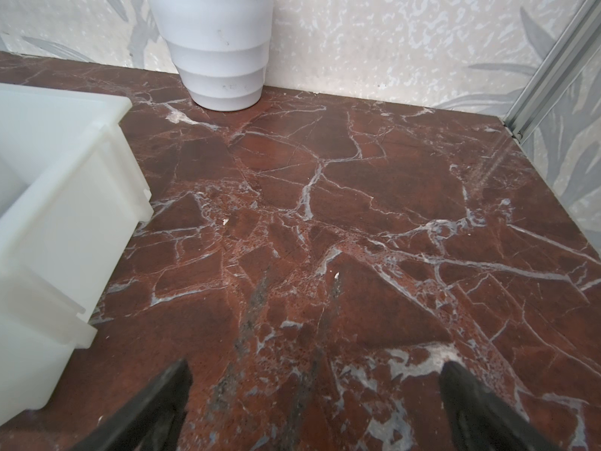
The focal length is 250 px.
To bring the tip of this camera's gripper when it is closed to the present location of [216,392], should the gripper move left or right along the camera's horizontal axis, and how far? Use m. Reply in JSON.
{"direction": "left", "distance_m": 0.050}

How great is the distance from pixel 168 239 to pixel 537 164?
51.0 centimetres

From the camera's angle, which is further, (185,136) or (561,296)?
(185,136)

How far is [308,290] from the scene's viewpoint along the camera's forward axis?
186 mm

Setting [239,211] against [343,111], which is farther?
[343,111]

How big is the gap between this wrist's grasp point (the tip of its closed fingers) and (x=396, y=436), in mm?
88

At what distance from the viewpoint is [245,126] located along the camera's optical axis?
0.998 ft

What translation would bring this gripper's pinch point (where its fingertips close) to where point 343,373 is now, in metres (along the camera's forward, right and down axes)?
(0.061, 0.024, 0.034)

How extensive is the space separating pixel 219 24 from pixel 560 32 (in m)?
0.437

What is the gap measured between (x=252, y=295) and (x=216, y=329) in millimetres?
30

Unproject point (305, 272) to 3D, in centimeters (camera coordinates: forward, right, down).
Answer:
(19.4, 0.4, 3.4)

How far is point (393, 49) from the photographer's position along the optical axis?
363 millimetres

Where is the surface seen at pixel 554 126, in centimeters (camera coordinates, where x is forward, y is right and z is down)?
(35.6, 37.0, -13.6)

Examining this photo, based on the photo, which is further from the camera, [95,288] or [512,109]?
[512,109]

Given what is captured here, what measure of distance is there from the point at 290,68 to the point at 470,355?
1.319 feet

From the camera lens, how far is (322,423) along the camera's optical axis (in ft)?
0.457

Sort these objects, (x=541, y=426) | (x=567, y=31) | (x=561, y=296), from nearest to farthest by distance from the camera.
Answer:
(x=541, y=426) < (x=561, y=296) < (x=567, y=31)

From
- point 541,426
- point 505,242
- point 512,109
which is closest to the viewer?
point 541,426

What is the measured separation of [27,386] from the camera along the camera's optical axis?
0.406 feet

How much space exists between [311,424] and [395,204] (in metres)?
0.183

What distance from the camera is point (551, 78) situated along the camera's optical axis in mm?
342

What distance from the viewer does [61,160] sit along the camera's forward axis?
0.134 metres

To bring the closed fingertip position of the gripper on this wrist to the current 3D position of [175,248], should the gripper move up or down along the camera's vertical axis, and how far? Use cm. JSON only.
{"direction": "up", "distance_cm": 3.5}

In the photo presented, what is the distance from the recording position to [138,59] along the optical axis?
1.323 feet

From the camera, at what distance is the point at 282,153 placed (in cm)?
28.0

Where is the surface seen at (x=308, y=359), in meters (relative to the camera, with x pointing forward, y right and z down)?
(0.158, 0.005, 0.078)

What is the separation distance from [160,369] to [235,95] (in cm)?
26.7
